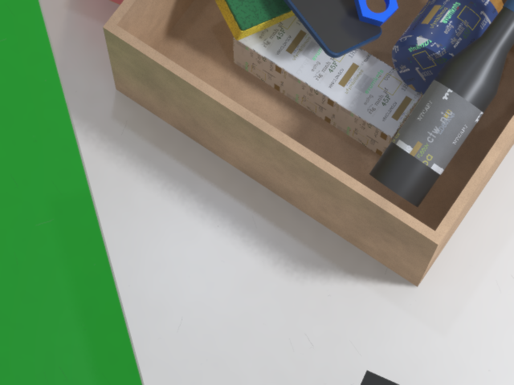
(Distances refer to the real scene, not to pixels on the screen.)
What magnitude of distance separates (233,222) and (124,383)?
32.65 inches

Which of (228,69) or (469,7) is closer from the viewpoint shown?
(469,7)

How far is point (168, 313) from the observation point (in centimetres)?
156.8

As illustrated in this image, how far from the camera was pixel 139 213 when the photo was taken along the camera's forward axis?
5.251ft

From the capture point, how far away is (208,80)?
164.5 centimetres

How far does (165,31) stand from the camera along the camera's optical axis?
1.645 metres

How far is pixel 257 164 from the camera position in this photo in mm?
1559

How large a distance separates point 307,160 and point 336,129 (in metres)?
0.193

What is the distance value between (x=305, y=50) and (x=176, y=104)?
15.2 cm

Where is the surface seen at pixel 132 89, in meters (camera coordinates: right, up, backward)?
(-0.136, 0.113, -1.606)

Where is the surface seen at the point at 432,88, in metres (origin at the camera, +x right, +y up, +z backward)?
(0.175, 0.104, -1.469)

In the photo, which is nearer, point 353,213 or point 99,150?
point 353,213

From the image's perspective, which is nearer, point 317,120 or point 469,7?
point 469,7

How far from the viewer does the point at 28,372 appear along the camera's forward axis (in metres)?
2.362

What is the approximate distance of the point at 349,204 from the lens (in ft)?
4.853

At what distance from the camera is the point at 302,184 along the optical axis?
4.992 ft

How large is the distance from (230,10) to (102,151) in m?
0.217
